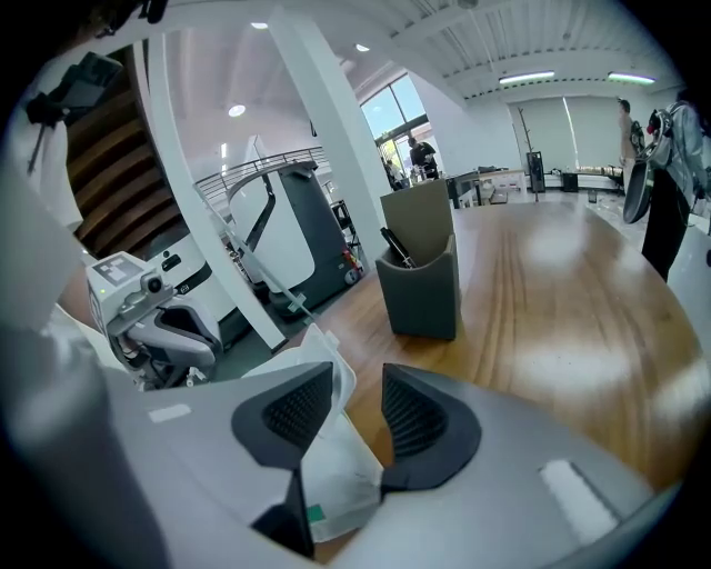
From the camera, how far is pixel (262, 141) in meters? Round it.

The z-distance from the camera to pixel (262, 141) is 4.6 meters.

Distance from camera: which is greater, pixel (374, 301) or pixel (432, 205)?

Of pixel (374, 301) and pixel (432, 205), the camera is farther from pixel (374, 301).

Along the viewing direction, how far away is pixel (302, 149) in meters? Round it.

The z-distance from the camera to pixel (302, 149) is 5.6 meters.

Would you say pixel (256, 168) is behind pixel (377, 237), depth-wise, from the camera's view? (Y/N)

Y

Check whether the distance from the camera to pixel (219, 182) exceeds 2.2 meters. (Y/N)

Y

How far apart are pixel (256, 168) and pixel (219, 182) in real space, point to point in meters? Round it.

From pixel (256, 168) to pixel (219, 182) it is 1.3 meters.

